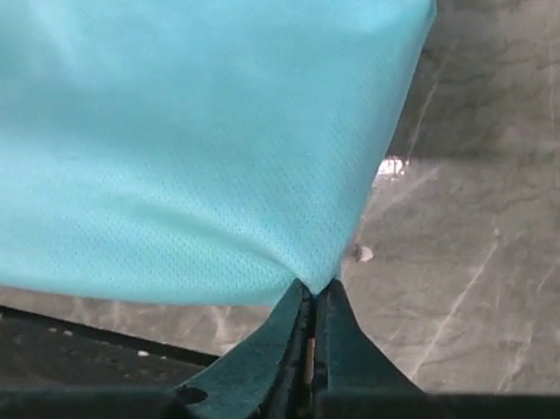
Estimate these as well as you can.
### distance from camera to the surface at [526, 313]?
227 mm

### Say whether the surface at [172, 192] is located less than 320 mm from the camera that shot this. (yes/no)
yes

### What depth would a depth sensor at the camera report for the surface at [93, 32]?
215 mm

